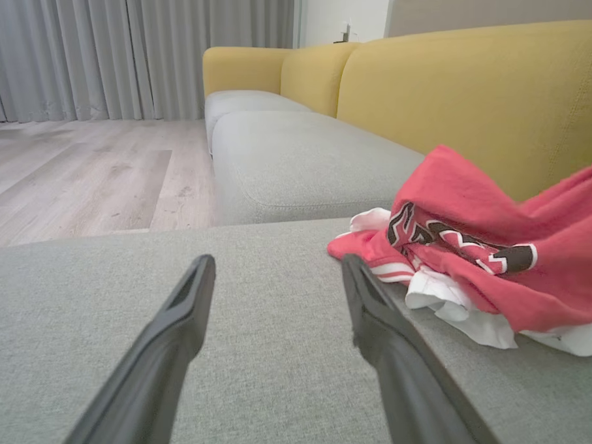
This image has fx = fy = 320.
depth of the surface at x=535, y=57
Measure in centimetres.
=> Approx. 67.3 centimetres.
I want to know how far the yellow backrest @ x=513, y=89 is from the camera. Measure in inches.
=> Approx. 28.1 inches.
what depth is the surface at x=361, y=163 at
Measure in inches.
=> Approx. 28.4 inches.
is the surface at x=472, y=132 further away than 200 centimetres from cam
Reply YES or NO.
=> NO.
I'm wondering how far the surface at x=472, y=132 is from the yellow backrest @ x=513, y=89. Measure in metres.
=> Approx. 0.123 metres.
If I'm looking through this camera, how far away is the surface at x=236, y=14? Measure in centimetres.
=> Approx. 310.3 centimetres.
